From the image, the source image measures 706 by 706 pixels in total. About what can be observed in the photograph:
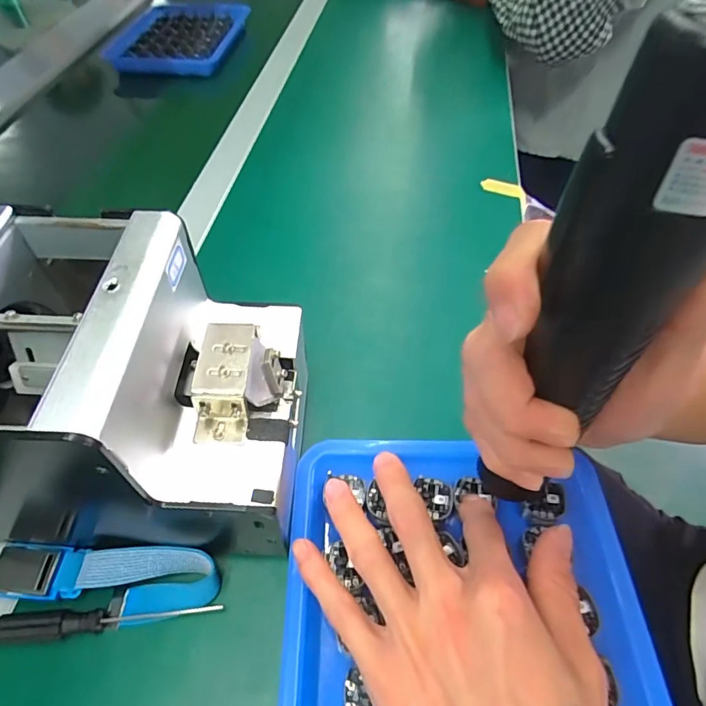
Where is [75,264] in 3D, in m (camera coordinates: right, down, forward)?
(-0.149, -0.047, 0.249)

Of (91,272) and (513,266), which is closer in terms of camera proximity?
(513,266)

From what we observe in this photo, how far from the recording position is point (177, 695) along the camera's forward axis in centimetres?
23.8

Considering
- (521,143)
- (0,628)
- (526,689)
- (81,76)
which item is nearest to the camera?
(526,689)

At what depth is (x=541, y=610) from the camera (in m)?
0.21

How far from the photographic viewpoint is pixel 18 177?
5.195 feet

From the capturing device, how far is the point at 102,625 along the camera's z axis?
0.24 m

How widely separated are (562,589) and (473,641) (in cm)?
5.8

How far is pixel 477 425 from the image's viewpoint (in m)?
0.20

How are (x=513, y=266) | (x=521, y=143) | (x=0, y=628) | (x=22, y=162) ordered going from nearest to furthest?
(x=513, y=266) < (x=0, y=628) < (x=521, y=143) < (x=22, y=162)

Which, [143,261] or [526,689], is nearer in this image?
[526,689]

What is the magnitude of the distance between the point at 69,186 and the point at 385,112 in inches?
61.98

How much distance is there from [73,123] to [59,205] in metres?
0.34

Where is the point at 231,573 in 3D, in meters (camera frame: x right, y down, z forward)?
(-0.069, 0.125, 0.266)

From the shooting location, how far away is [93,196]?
175.8 cm

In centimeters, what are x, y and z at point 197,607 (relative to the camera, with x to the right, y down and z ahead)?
(-8.2, 13.4, 24.9)

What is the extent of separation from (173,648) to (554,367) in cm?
23.8

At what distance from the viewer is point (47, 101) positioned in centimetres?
143.4

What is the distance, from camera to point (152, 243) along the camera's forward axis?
0.21 m

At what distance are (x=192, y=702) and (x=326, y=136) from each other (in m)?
0.54

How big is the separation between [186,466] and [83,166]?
1831mm

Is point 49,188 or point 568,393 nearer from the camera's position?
point 568,393

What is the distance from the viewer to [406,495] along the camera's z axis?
9.11 inches
